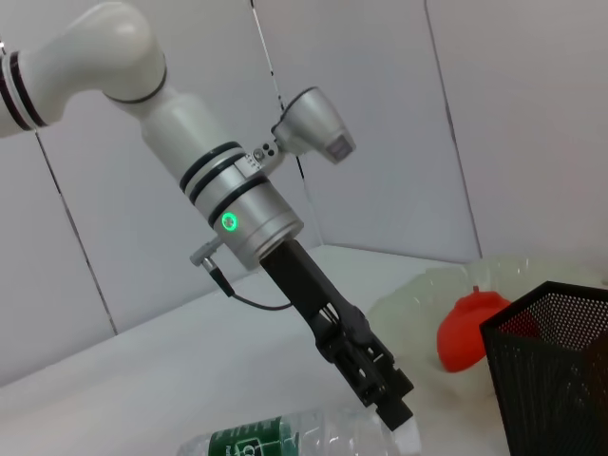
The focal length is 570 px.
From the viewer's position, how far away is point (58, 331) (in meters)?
0.918

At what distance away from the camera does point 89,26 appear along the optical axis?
0.375 metres

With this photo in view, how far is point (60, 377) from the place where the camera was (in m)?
0.823

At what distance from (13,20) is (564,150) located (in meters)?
0.767

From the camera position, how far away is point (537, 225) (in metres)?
0.673

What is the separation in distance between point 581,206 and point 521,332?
286 millimetres

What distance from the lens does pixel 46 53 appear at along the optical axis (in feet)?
1.281

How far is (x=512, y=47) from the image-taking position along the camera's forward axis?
61.7 centimetres

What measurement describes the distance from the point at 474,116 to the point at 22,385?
72.4cm

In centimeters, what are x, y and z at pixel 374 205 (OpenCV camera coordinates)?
(10.5, -3.9, 93.5)

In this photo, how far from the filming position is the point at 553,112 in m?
0.605

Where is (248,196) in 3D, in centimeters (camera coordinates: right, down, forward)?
(-4.4, -2.4, 40.9)

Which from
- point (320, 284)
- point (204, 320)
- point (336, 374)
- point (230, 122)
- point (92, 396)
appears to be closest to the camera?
point (320, 284)

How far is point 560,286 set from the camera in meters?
0.394

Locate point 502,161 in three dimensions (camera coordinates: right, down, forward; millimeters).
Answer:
(226, -80, 683)

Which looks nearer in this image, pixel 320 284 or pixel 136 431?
pixel 320 284

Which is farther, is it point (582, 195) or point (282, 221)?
point (582, 195)

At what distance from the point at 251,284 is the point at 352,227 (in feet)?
0.669

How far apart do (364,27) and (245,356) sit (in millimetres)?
472

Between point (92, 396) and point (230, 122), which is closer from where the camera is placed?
point (92, 396)

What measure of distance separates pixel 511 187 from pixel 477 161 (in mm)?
56

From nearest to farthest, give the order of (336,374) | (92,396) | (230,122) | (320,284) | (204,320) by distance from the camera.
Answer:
(320,284) → (336,374) → (92,396) → (204,320) → (230,122)

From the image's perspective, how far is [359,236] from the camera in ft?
3.293
